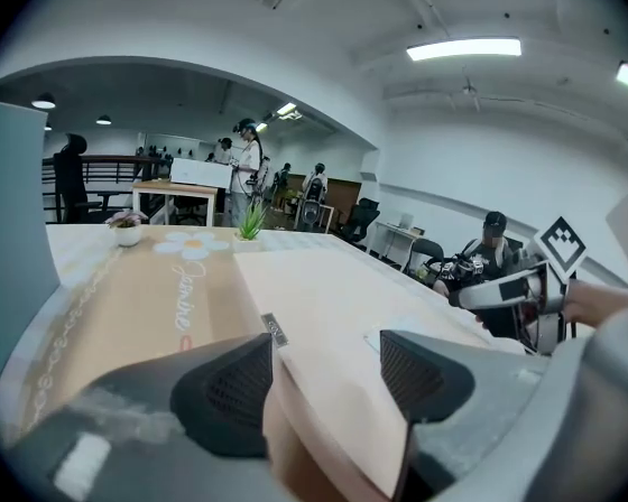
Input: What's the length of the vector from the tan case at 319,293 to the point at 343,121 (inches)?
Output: 116.1
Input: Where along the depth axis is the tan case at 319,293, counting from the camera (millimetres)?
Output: 198
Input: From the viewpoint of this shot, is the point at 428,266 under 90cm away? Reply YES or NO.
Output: NO.
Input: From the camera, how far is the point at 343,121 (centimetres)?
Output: 224.1
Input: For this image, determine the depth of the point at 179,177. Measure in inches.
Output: 55.1
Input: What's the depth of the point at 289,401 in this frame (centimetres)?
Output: 9.8
